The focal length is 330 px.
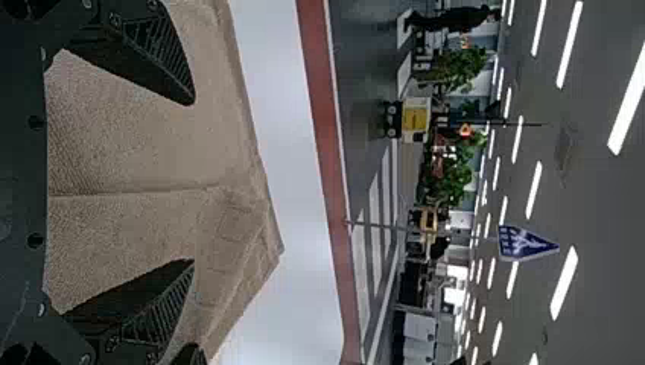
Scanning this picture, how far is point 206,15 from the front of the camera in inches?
11.68

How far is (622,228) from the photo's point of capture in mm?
3186

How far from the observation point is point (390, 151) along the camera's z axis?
6056mm

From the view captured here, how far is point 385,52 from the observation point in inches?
203.14

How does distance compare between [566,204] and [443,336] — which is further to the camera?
[443,336]

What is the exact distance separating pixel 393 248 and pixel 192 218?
7.417 meters

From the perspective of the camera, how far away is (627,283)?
9.974 ft

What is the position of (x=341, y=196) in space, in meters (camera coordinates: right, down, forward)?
(0.206, 0.173, 3.604)

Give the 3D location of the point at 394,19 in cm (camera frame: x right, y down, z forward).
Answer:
(124.1, -279.2, 564.0)

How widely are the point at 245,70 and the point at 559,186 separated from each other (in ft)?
19.596

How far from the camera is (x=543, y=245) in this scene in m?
2.907

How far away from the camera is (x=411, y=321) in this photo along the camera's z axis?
8.045 meters

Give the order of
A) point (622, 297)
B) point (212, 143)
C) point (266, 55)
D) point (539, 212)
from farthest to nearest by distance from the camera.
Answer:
point (539, 212), point (622, 297), point (266, 55), point (212, 143)

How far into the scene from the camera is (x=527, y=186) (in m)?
6.880

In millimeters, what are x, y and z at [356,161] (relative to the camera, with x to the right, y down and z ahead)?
(419, -235, 4065)

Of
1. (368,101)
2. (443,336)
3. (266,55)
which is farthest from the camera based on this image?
(443,336)

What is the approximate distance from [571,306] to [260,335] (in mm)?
5172

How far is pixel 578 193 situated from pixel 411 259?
4846mm

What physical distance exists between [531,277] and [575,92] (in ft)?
10.767

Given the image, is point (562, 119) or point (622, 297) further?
point (562, 119)

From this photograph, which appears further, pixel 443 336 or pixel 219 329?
pixel 443 336

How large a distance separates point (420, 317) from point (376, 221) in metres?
4.077

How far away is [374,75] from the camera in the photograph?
4633mm
